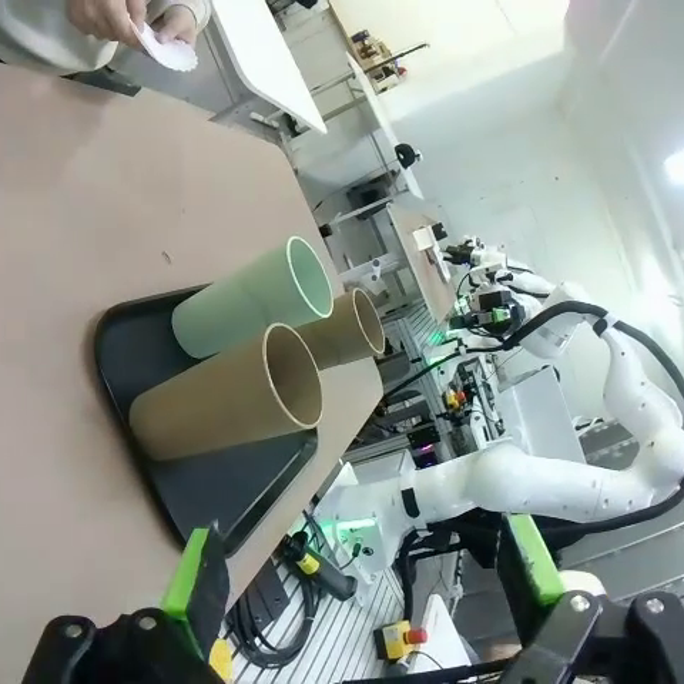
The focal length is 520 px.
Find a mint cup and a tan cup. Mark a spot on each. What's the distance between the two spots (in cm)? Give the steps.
Mint cup: pixel (284, 285), depth ~ 46.5 cm
Tan cup: pixel (255, 392), depth ~ 36.5 cm
Difference across the image ~ 8.9 cm
Depth difference = 46.5 - 36.5 = 10.0 cm
Straight-line distance = sqrt(difference across the image**2 + depth difference**2) = sqrt(8.9**2 + 10.0**2) = 13.4 cm
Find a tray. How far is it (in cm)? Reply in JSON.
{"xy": [230, 488], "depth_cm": 52.4}
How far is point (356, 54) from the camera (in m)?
3.966
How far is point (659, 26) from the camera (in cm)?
212.5
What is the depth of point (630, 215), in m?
4.327
